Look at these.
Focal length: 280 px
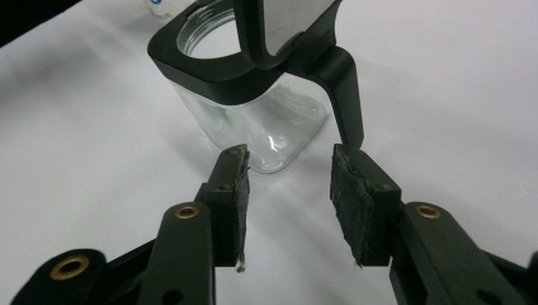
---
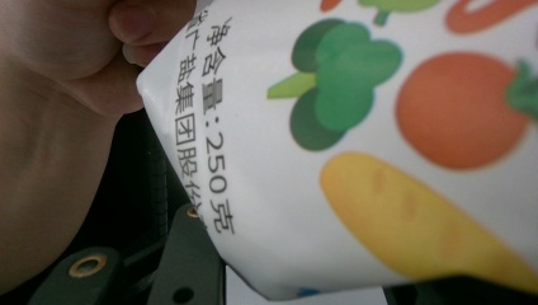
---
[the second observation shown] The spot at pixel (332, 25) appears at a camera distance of 5.4 cm.
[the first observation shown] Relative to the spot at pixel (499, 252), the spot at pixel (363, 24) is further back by 11.3 cm.
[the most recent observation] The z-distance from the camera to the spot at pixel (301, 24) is 5.7 cm.
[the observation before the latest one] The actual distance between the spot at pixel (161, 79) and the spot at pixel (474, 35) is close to 26.3 cm.
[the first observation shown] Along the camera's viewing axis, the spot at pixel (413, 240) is 6.2 cm out.
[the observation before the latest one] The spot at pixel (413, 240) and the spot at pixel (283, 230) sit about 9.9 cm from each other.
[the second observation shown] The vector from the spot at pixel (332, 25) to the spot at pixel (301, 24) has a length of 0.7 cm.
